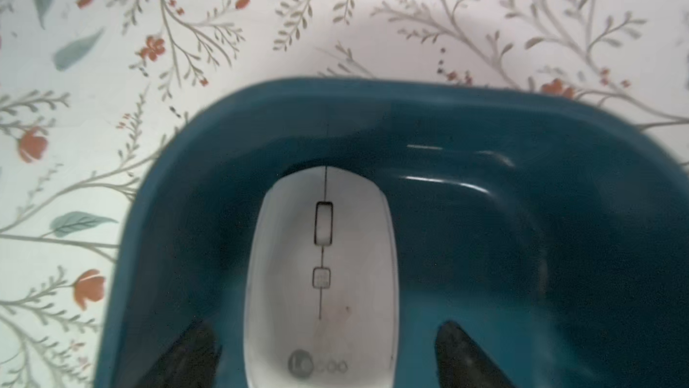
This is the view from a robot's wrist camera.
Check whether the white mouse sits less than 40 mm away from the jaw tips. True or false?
true
